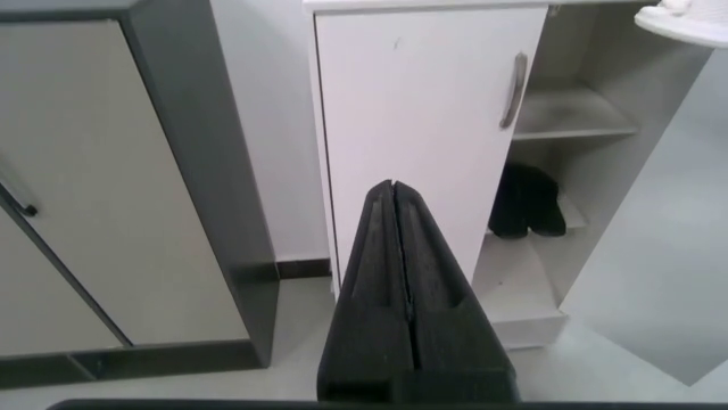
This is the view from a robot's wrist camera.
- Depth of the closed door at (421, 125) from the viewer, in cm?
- 44.2 cm.
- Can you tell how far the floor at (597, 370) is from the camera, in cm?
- The floor at (597, 370) sits about 82.9 cm away.
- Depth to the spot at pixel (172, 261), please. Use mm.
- 567 mm or so.
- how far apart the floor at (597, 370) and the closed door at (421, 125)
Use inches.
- ~29.3 in
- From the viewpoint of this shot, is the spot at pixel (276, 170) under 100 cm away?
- yes
